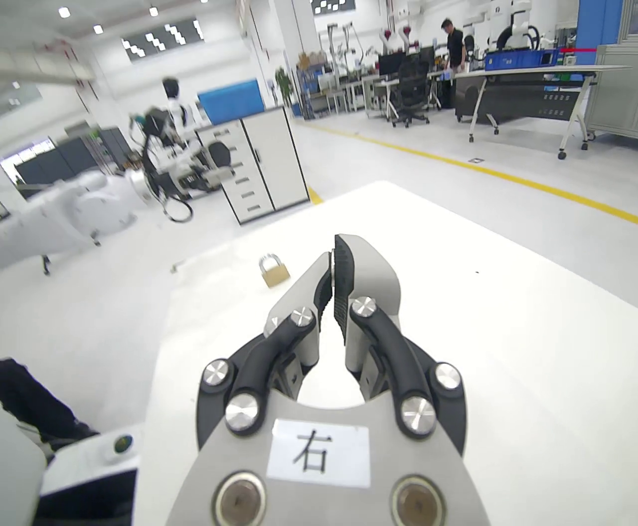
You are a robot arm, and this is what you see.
I'd like to know which is nearer the camera: the spot at pixel [331, 217] or the spot at pixel [375, 106].
Answer:
The spot at pixel [331, 217]
If I'm looking through this camera, how far away is the spot at pixel [316, 252]? (Unit: feet)
Answer:
1.6 ft
Tell me if the spot at pixel [152, 347] is nearer to the camera than 2 ft.
Answer:
No
